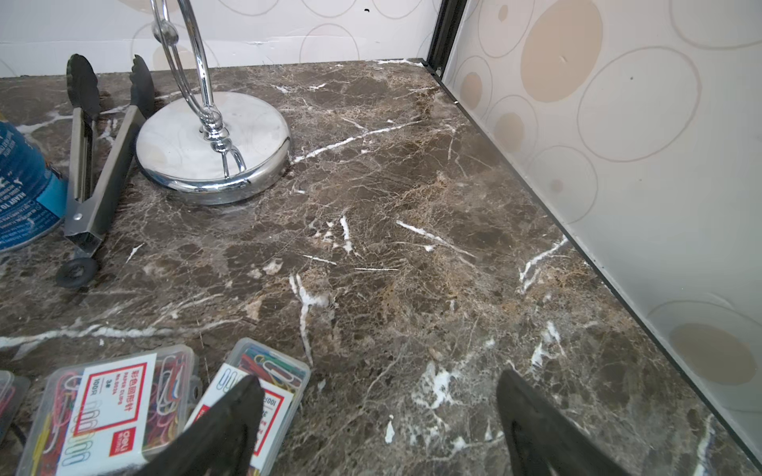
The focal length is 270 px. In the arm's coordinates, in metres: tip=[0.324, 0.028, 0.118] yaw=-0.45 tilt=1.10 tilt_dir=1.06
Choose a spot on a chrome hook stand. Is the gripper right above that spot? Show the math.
Chrome hook stand: at (176, 162)
Going straight down, the gripper lands at: (362, 415)
Error right in the picture ≈ -0.183 m
Error up in the picture ≈ 0.178 m
Picture right, in the arm's axes = (cos(yaw), sin(yaw)) = (cos(-0.45), sin(-0.45)) = (0.900, -0.435)
Picture up, in the arm's axes = (-sin(yaw), cos(yaw)) = (0.435, 0.900)
Move = error right × picture right + error up × picture up = -0.183 × (0.900, -0.435) + 0.178 × (0.435, 0.900) = (-0.087, 0.240) m
New position = tip + move = (0.324, 0.028) + (-0.087, 0.240) = (0.237, 0.268) m
Distance to move = √((-0.087)² + 0.240²) = 0.255 m
Lined up (within 0.02 m)? 0.255 ≥ 0.02, so no
